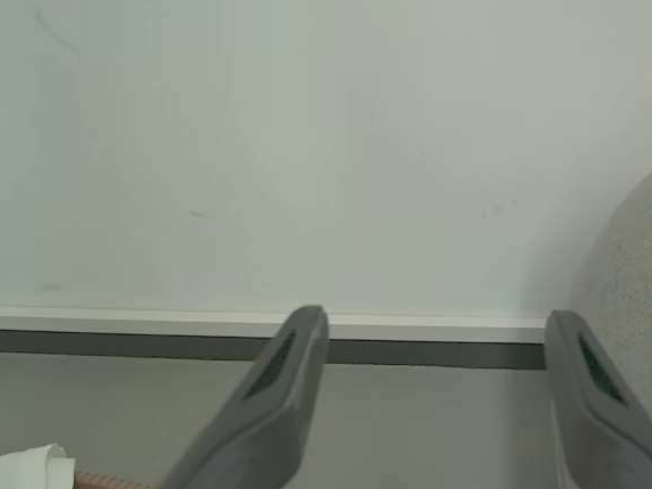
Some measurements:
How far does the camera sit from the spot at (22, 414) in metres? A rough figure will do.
0.65
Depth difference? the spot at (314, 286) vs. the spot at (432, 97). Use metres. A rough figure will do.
0.14
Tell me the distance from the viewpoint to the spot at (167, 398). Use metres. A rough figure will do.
0.64
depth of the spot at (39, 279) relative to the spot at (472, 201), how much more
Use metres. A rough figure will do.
0.17
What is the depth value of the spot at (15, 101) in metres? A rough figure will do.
0.55
